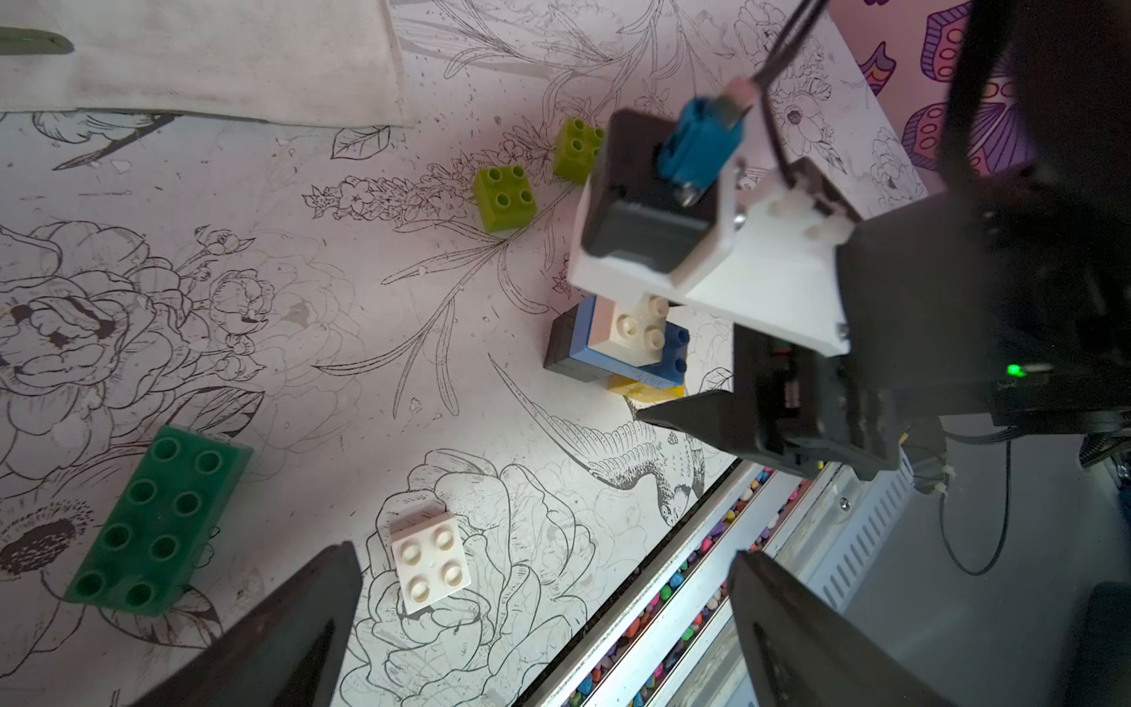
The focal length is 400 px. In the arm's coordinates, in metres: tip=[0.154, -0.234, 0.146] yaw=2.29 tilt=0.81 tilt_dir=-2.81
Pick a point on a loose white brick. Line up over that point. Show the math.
Loose white brick: pixel (427, 563)
Where the gripper would land: (455, 510)
Error right in the picture ~ -0.015 m
Error up in the picture ~ -0.020 m
Picture right, in the arm's axes = (cos(yaw), sin(yaw)) = (cos(2.29), sin(2.29)) = (-0.659, 0.752)
Picture up, in the arm's axes = (-sin(yaw), cos(yaw)) = (-0.752, -0.659)
Move = error right * picture right + error up * picture up = -0.015 * (-0.659, 0.752) + (-0.020) * (-0.752, -0.659) = (0.025, 0.002) m
Target = tip + move = (0.154, -0.234) + (0.025, 0.002) = (0.179, -0.232) m
Length of the move = sqrt(0.025**2 + 0.002**2) = 0.025 m
Lined up to begin with (within 0.02 m)? 0.025 >= 0.02, so no
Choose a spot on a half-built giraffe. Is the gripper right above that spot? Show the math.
Half-built giraffe: pixel (637, 343)
Where the gripper would land: (455, 510)
Error right in the picture ~ 0.069 m
Error up in the picture ~ 0.075 m
Picture right, in the arm's axes = (cos(yaw), sin(yaw)) = (cos(2.29), sin(2.29)) = (-0.659, 0.752)
Picture up, in the arm's axes = (-sin(yaw), cos(yaw)) = (-0.752, -0.659)
Move = error right * picture right + error up * picture up = 0.069 * (-0.659, 0.752) + 0.075 * (-0.752, -0.659) = (-0.102, 0.002) m
Target = tip + move = (0.154, -0.234) + (-0.102, 0.002) = (0.052, -0.232) m
Length of the move = sqrt((-0.102)**2 + 0.002**2) = 0.102 m
Lined up (within 0.02 m)? 0.102 >= 0.02, so no
